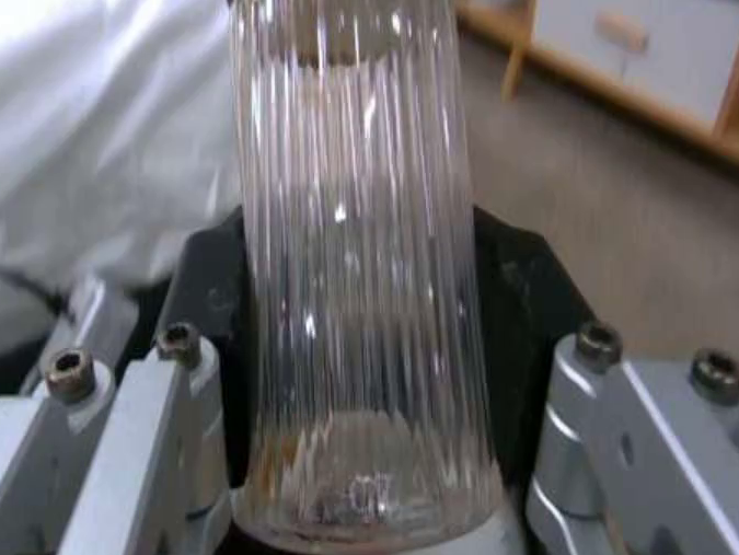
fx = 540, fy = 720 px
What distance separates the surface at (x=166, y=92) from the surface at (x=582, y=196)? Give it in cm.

96.9 cm.

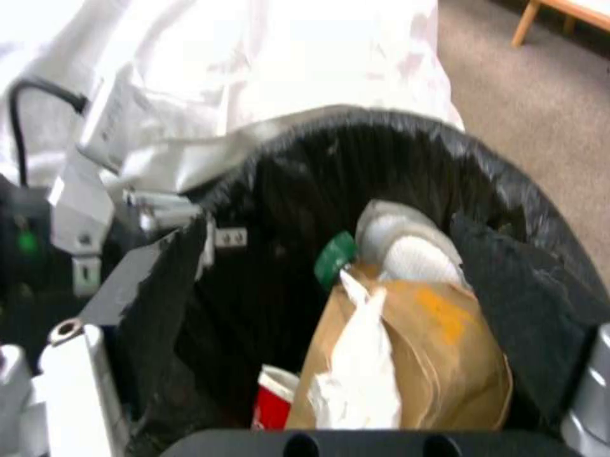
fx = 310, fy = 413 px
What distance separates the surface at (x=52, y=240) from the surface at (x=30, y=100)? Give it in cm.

16.4 cm.

